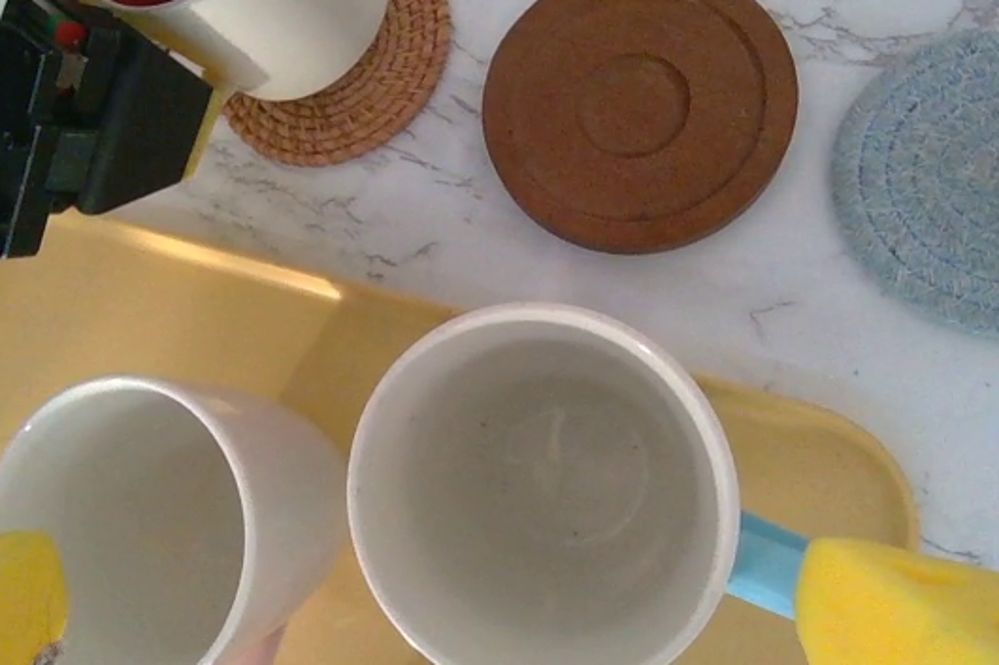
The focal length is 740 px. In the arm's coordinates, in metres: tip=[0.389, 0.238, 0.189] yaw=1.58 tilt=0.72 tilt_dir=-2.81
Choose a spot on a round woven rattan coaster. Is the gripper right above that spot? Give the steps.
Round woven rattan coaster: pixel (391, 63)
Spot straight below the gripper: (561, 510)
Error right in the picture: about -0.062 m
Error up in the picture: about 0.173 m
Picture right, in the arm's axes = (cos(yaw), sin(yaw)) = (cos(1.58), sin(1.58)) = (-0.009, 1.000)
Picture up, in the arm's axes = (-sin(yaw), cos(yaw)) = (-1.000, -0.009)
Move = error right * picture right + error up * picture up = -0.062 * (-0.009, 1.000) + 0.173 * (-1.000, -0.009) = (-0.172, -0.064) m
Target = tip + move = (0.389, 0.238) + (-0.172, -0.064) = (0.217, 0.174) m
Length of the move = sqrt((-0.172)^2 + (-0.064)^2) = 0.184 m
Lined up (within 0.02 m)? 0.184 >= 0.02, so no
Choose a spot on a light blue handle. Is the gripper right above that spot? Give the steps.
Light blue handle: pixel (766, 564)
Spot straight below the gripper: (561, 510)
Error right in the picture: about 0.050 m
Error up in the picture: about -0.006 m
Picture right, in the arm's axes = (cos(yaw), sin(yaw)) = (cos(1.58), sin(1.58)) = (-0.009, 1.000)
Picture up, in the arm's axes = (-sin(yaw), cos(yaw)) = (-1.000, -0.009)
Move = error right * picture right + error up * picture up = 0.050 * (-0.009, 1.000) + (-0.006) * (-1.000, -0.009) = (0.006, 0.050) m
Target = tip + move = (0.389, 0.238) + (0.006, 0.050) = (0.395, 0.288) m
Length of the move = sqrt(0.006^2 + 0.050^2) = 0.050 m
Lined up (within 0.02 m)? 0.050 >= 0.02, so no
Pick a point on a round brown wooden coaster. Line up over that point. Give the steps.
Round brown wooden coaster: pixel (638, 106)
Spot straight below the gripper: (561, 510)
Error right in the picture: about 0.032 m
Error up in the picture: about 0.141 m
Picture right, in the arm's axes = (cos(yaw), sin(yaw)) = (cos(1.58), sin(1.58)) = (-0.009, 1.000)
Picture up, in the arm's axes = (-sin(yaw), cos(yaw)) = (-1.000, -0.009)
Move = error right * picture right + error up * picture up = 0.032 * (-0.009, 1.000) + 0.141 * (-1.000, -0.009) = (-0.141, 0.031) m
Target = tip + move = (0.389, 0.238) + (-0.141, 0.031) = (0.248, 0.269) m
Length of the move = sqrt((-0.141)^2 + 0.031^2) = 0.144 m
Lined up before the move (within 0.02 m)? 0.144 >= 0.02, so no
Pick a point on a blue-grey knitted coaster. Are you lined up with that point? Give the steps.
Blue-grey knitted coaster: pixel (945, 189)
Spot straight below the gripper: (561, 510)
Error right in the picture: about 0.126 m
Error up in the picture: about 0.101 m
Picture right, in the arm's axes = (cos(yaw), sin(yaw)) = (cos(1.58), sin(1.58)) = (-0.009, 1.000)
Picture up, in the arm's axes = (-sin(yaw), cos(yaw)) = (-1.000, -0.009)
Move = error right * picture right + error up * picture up = 0.126 * (-0.009, 1.000) + 0.101 * (-1.000, -0.009) = (-0.102, 0.125) m
Target = tip + move = (0.389, 0.238) + (-0.102, 0.125) = (0.287, 0.363) m
Length of the move = sqrt((-0.102)^2 + 0.125^2) = 0.161 m
Lined up (within 0.02 m)? 0.161 >= 0.02, so no
